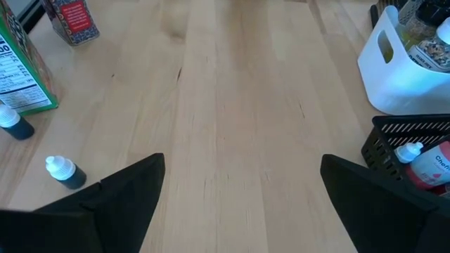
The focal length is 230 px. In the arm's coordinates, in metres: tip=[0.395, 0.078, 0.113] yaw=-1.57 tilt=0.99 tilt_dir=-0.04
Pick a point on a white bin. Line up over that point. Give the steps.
White bin: at (406, 88)
Spot straight below the gripper: (226, 225)
Error right in the picture ≈ 0.213 m
Error up in the picture ≈ 0.144 m
Picture right, in the arm's axes = (cos(yaw), sin(yaw)) = (cos(-1.57), sin(-1.57)) = (0.001, -1.000)
Picture up, in the arm's axes = (-sin(yaw), cos(yaw)) = (1.000, 0.001)
Move = error right × picture right + error up × picture up = 0.213 × (0.001, -1.000) + 0.144 × (1.000, 0.001) = (0.144, -0.213) m
Target = tip + move = (0.395, 0.078) + (0.144, -0.213) = (0.539, -0.135) m
Length of the move = √(0.144² + (-0.213)²) = 0.257 m
Lined up already (within 0.02 m)? 0.257 ≥ 0.02, so no
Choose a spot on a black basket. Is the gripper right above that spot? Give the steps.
Black basket: at (397, 130)
Spot straight below the gripper: (226, 225)
Error right in the picture ≈ 0.189 m
Error up in the picture ≈ 0.094 m
Picture right, in the arm's axes = (cos(yaw), sin(yaw)) = (cos(-1.57), sin(-1.57)) = (0.001, -1.000)
Picture up, in the arm's axes = (-sin(yaw), cos(yaw)) = (1.000, 0.001)
Move = error right × picture right + error up × picture up = 0.189 × (0.001, -1.000) + 0.094 × (1.000, 0.001) = (0.094, -0.189) m
Target = tip + move = (0.395, 0.078) + (0.094, -0.189) = (0.489, -0.111) m
Length of the move = √(0.094² + (-0.189)²) = 0.211 m
Lined up (within 0.02 m)? 0.211 ≥ 0.02, so no
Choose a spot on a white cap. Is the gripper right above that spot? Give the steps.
White cap: at (61, 168)
Spot straight below the gripper: (226, 225)
Error right in the picture ≈ -0.142 m
Error up in the picture ≈ 0.034 m
Picture right, in the arm's axes = (cos(yaw), sin(yaw)) = (cos(-1.57), sin(-1.57)) = (0.001, -1.000)
Picture up, in the arm's axes = (-sin(yaw), cos(yaw)) = (1.000, 0.001)
Move = error right × picture right + error up × picture up = -0.142 × (0.001, -1.000) + 0.034 × (1.000, 0.001) = (0.034, 0.142) m
Target = tip + move = (0.395, 0.078) + (0.034, 0.142) = (0.429, 0.220) m
Length of the move = √(0.034² + 0.142²) = 0.146 m
Lined up (within 0.02 m)? 0.146 ≥ 0.02, so no
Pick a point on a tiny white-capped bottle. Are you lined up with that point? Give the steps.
Tiny white-capped bottle: at (406, 152)
Spot straight below the gripper: (226, 225)
Error right in the picture ≈ 0.184 m
Error up in the picture ≈ 0.065 m
Picture right, in the arm's axes = (cos(yaw), sin(yaw)) = (cos(-1.57), sin(-1.57)) = (0.001, -1.000)
Picture up, in the arm's axes = (-sin(yaw), cos(yaw)) = (1.000, 0.001)
Move = error right × picture right + error up × picture up = 0.184 × (0.001, -1.000) + 0.065 × (1.000, 0.001) = (0.065, -0.184) m
Target = tip + move = (0.395, 0.078) + (0.065, -0.184) = (0.460, -0.106) m
Length of the move = √(0.065² + (-0.184)²) = 0.195 m
Lined up (within 0.02 m)? 0.195 ≥ 0.02, so no
